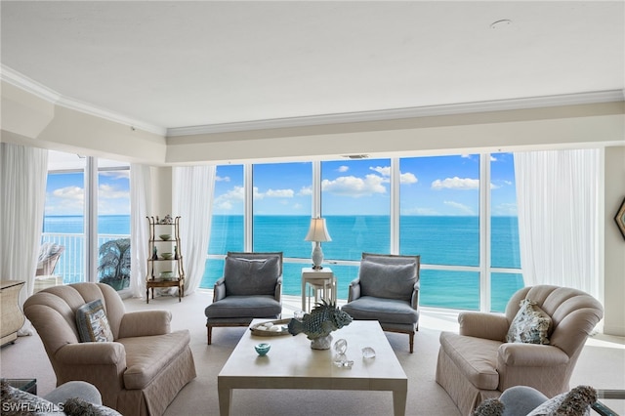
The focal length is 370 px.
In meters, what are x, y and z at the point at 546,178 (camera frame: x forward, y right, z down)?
(4.73, 3.01, -0.38)

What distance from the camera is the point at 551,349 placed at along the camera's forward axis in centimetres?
239

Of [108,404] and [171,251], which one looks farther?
[171,251]

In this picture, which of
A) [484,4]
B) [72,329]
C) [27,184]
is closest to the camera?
[484,4]

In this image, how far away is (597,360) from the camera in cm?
355

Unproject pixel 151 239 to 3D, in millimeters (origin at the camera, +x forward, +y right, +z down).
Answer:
(6051, -2646, 523)

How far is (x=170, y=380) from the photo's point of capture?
2.71 meters

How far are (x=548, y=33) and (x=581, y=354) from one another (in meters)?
3.11

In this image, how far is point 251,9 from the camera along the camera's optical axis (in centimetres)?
220

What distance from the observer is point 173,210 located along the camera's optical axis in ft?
20.8

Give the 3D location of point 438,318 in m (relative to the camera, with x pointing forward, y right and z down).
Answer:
(4.91, 1.69, 1.48)

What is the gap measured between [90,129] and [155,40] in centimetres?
233

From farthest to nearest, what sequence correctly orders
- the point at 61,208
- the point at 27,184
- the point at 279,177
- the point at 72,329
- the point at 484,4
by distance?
the point at 279,177, the point at 61,208, the point at 27,184, the point at 72,329, the point at 484,4

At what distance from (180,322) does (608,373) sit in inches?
181

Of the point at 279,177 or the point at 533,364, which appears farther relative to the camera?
the point at 279,177

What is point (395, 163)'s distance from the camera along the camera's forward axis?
18.3 ft

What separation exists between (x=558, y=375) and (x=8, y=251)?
550 cm

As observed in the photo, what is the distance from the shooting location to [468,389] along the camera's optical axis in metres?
2.47

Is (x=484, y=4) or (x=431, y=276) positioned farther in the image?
(x=431, y=276)

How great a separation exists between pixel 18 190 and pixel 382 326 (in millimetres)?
4505

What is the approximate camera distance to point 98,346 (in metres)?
2.37

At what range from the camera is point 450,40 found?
2.60 m

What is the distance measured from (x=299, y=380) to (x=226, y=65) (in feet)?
8.11
